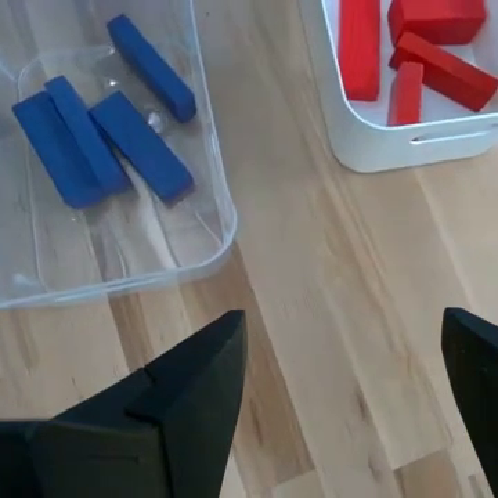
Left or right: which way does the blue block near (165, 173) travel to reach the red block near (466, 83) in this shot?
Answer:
right
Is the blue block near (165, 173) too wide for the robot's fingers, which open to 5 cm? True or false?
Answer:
false
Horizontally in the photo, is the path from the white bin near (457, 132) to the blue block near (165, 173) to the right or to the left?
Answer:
left
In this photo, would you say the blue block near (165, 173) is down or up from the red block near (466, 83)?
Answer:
down
